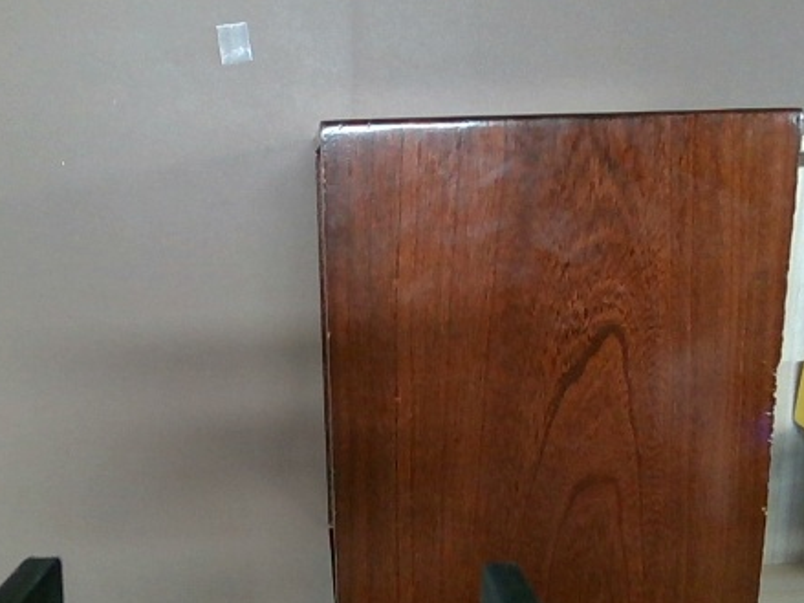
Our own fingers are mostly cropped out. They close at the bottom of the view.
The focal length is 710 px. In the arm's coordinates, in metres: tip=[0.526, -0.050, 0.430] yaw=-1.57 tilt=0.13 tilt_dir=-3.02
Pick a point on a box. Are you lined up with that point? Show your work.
Box: pixel (552, 394)
Going straight down, the gripper lands at: (297, 273)
Offset right in the picture ≈ 0.144 m
Offset up in the picture ≈ -0.038 m
Picture right, in the arm's axes = (cos(yaw), sin(yaw)) = (cos(-1.57), sin(-1.57)) = (0.001, -1.000)
Picture up, in the arm's axes = (-sin(yaw), cos(yaw)) = (1.000, 0.001)
Move = offset right × picture right + offset up × picture up = 0.144 × (0.001, -1.000) + (-0.038) × (1.000, 0.001) = (-0.038, -0.144) m
Goal = tip + move = (0.526, -0.050) + (-0.038, -0.144) = (0.488, -0.194) m
Length of the move = √((-0.038)² + (-0.144)²) = 0.149 m
Lined up (within 0.02 m)? 0.149 ≥ 0.02, so no
